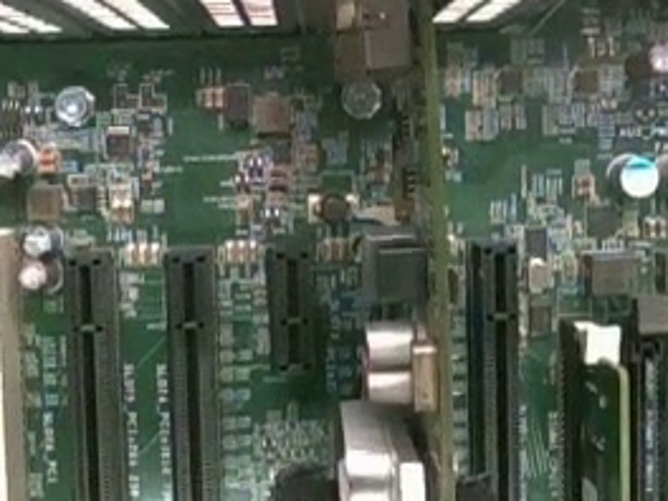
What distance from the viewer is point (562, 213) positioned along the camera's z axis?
208 mm

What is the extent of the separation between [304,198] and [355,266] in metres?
0.018

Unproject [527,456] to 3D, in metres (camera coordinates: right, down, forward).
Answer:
(0.041, 0.043, 0.212)

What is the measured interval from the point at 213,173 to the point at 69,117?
32 millimetres

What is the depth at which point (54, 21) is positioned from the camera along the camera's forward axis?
0.174 meters

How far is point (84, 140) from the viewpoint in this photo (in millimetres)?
203

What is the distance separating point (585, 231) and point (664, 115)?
29 millimetres

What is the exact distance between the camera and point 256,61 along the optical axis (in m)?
0.203

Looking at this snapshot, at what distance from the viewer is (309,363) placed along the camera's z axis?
0.675 feet

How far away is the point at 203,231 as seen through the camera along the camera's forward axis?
0.676ft

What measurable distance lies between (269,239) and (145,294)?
28 mm

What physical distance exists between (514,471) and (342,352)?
43 mm

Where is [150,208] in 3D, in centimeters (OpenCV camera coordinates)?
(-3.8, -0.9, 20.5)

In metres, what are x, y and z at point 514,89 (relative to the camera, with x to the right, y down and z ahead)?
(0.037, -0.033, 0.205)

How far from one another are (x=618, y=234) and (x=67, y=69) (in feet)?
0.391

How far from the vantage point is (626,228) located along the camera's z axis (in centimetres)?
20.8

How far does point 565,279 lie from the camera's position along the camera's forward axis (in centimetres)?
20.9

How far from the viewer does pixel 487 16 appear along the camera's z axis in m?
0.184
